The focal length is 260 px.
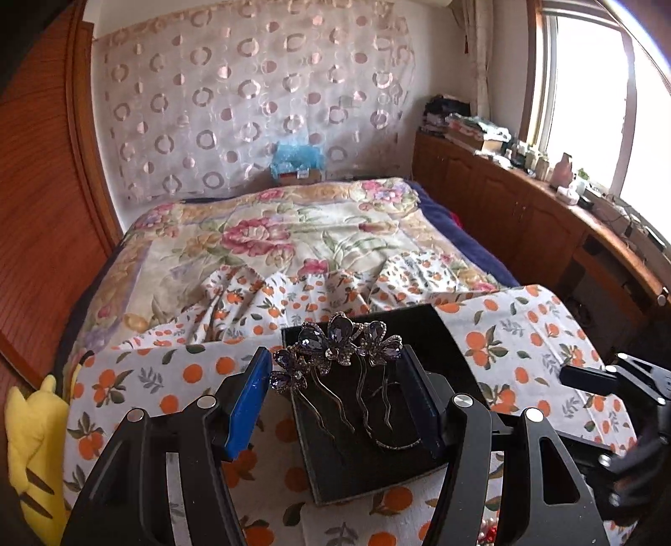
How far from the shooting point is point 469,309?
27.8 cm

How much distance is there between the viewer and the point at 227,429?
2.60 inches

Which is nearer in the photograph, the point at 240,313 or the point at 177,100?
the point at 240,313

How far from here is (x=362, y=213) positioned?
1060 millimetres

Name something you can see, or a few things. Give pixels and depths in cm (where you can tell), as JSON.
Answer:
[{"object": "purple jewelled flower hair comb", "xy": [340, 349], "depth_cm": 11.3}, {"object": "floral bedspread", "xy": [273, 235], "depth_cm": 91.5}, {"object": "wooden cabinet", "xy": [524, 202], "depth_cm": 104.1}, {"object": "yellow plush toy", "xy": [34, 441]}, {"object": "open black box", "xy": [365, 458]}]

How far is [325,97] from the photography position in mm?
1469

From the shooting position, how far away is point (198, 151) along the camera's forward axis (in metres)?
1.46

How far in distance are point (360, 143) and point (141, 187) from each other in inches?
67.30

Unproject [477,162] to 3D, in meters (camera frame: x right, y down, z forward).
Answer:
(0.886, -0.767, 1.295)

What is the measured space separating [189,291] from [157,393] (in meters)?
0.56

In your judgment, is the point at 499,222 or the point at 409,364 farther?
the point at 499,222

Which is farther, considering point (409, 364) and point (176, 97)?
point (176, 97)

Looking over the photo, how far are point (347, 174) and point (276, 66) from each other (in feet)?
3.31

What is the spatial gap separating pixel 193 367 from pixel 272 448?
0.364 ft

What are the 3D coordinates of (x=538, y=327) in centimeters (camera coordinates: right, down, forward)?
(26.9, 5.5, 26.0)

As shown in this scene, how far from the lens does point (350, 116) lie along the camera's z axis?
1.59 m

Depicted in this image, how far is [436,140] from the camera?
1602 mm

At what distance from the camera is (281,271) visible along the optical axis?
752 millimetres
